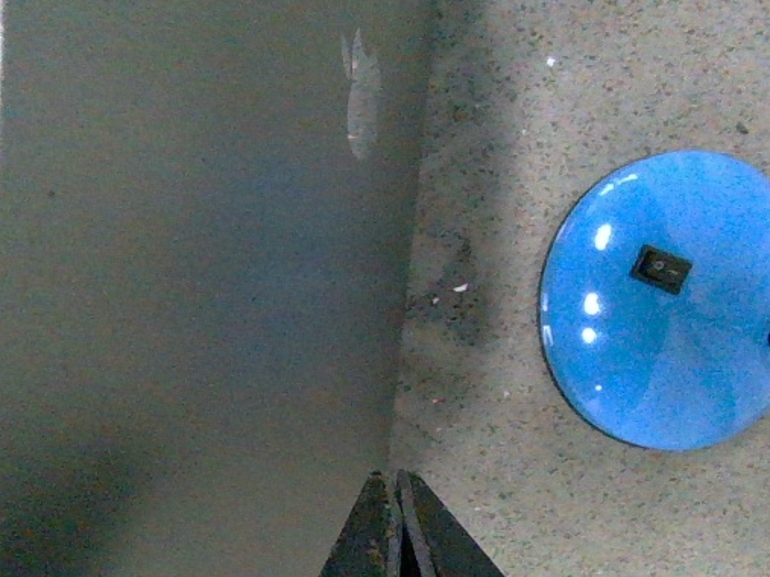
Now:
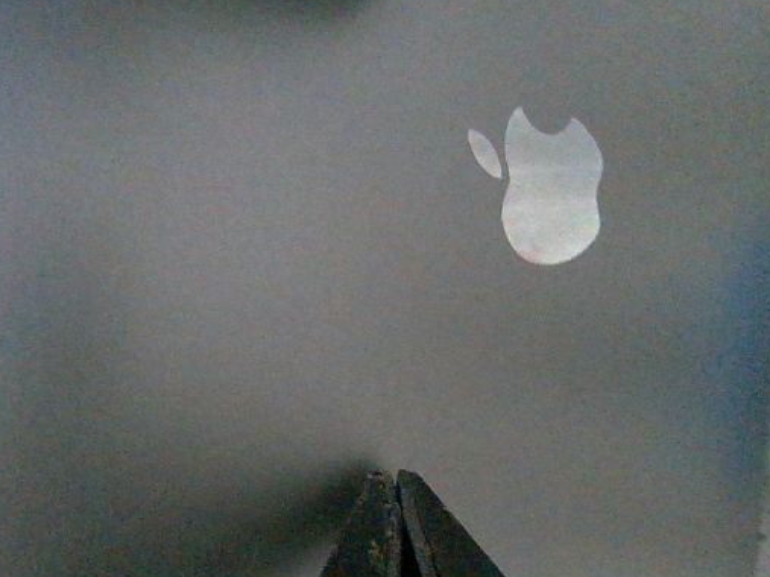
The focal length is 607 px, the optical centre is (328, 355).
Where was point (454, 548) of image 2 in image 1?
on the gripper
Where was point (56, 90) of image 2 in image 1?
out of view
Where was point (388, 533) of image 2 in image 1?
on the gripper
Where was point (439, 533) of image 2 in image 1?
on the gripper
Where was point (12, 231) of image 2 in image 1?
out of view
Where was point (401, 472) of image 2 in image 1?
on the gripper
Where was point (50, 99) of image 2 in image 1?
out of view
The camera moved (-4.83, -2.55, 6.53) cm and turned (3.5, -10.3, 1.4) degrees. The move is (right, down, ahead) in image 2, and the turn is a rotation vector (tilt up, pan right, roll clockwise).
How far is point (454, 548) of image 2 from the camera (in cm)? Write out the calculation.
In image 1: it moves with the camera, so can't triangulate
Estimated depth ≈ 7.7 cm
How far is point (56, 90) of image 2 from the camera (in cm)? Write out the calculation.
In image 1: out of view, so can't triangulate
Estimated depth ≈ 7.7 cm
